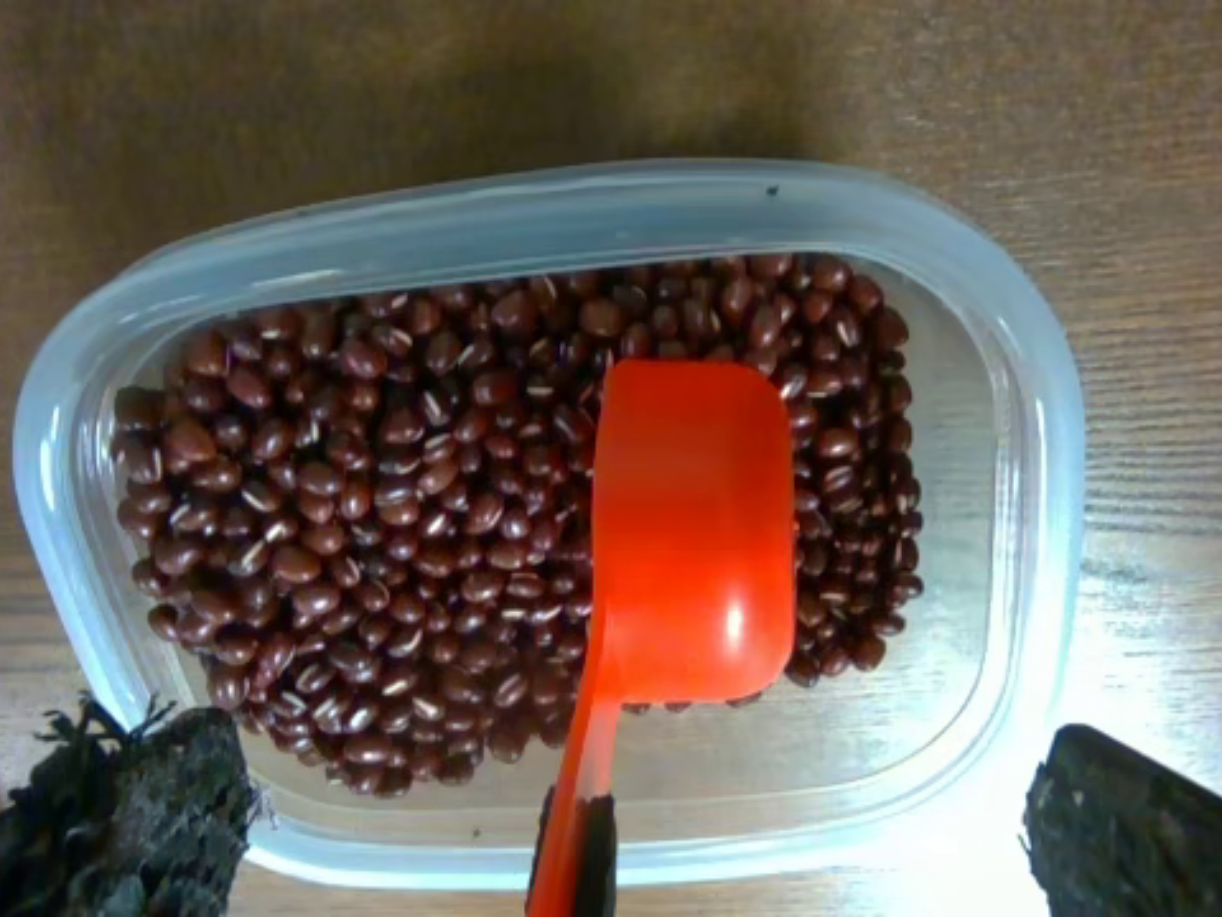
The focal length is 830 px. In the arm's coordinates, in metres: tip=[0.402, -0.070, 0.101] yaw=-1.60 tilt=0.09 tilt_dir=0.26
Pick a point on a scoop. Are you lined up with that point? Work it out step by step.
Scoop: at (693, 444)
Spot straight below the gripper: (655, 621)
Offset right in the picture ≈ 0.005 m
Offset up in the picture ≈ 0.025 m
Picture right, in the arm's axes = (cos(yaw), sin(yaw)) = (cos(-1.60), sin(-1.60)) = (-0.029, -1.000)
Picture up, in the arm's axes = (-sin(yaw), cos(yaw)) = (1.000, -0.029)
Move = offset right · picture right + offset up · picture up = 0.005 · (-0.029, -1.000) + 0.025 · (1.000, -0.029) = (0.025, -0.006) m
Target = tip + move = (0.402, -0.070) + (0.025, -0.006) = (0.427, -0.076) m
Distance to move = √(0.025² + (-0.006)²) = 0.026 m
Lined up (within 0.02 m)? 0.026 ≥ 0.02, so no
